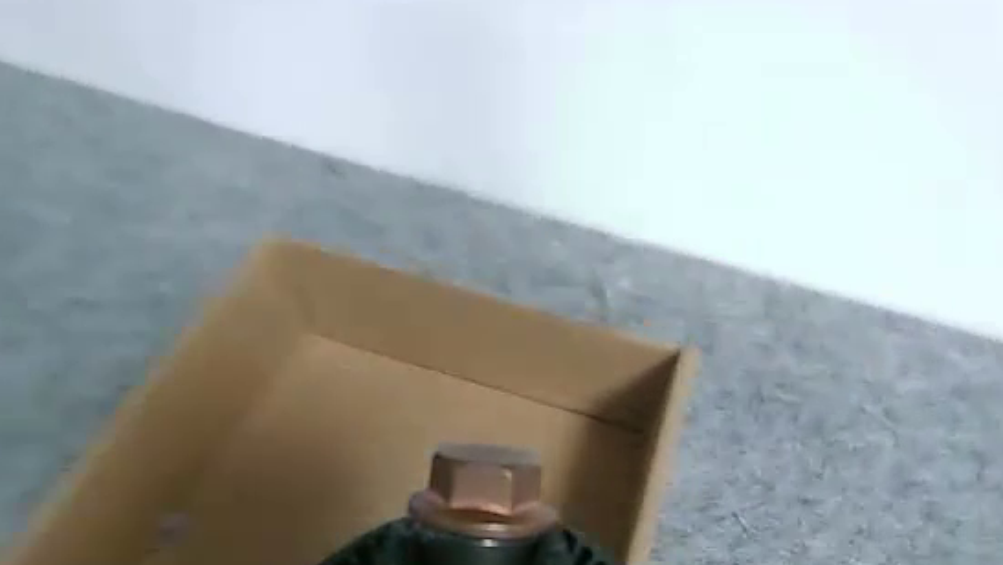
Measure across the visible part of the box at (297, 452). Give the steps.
Real size ≈ 17.9 cm
Opposite edges: (23, 538), (650, 343)
Size in pixels = sqrt((650 - 23)^2 + (538 - 343)^2) = 657 px
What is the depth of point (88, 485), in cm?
22.1
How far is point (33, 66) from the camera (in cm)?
42.7
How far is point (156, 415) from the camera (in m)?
0.241
